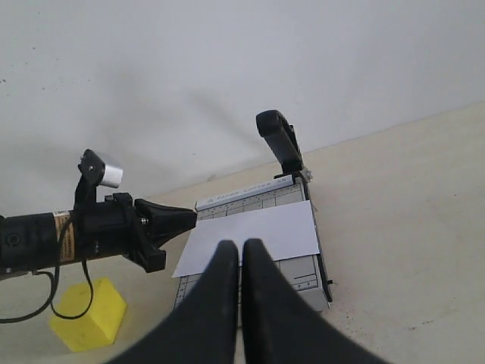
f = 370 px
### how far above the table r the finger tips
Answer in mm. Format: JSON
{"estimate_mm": 266}

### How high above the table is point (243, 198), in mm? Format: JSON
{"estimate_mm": 38}

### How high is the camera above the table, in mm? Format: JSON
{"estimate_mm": 347}

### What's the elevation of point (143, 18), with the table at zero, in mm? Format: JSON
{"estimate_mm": 321}

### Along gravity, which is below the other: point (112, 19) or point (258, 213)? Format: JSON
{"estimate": "point (258, 213)"}

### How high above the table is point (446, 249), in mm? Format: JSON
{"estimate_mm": 0}

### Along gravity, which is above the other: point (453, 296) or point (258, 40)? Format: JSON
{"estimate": "point (258, 40)"}

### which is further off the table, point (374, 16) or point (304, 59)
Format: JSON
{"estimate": "point (374, 16)"}

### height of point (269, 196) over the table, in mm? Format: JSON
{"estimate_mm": 37}

